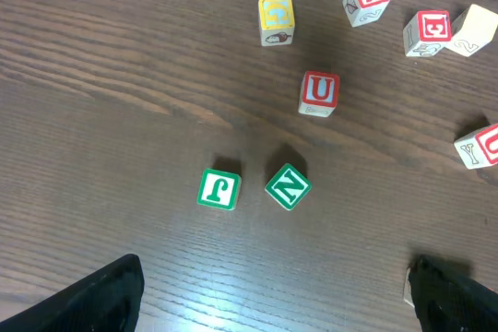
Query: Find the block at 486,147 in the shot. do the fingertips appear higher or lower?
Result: The fingertips are lower in the shot.
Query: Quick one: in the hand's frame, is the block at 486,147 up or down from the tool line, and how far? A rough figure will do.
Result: It's 27 millimetres down.
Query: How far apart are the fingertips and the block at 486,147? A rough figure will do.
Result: Distance is 255 millimetres.
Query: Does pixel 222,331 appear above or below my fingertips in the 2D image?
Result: In the 2D image, pixel 222,331 is below the fingertips.
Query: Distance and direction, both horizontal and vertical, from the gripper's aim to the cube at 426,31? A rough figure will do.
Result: Shift 139 millimetres right and 63 millimetres up.
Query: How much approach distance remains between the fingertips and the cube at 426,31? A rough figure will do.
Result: 226 millimetres.
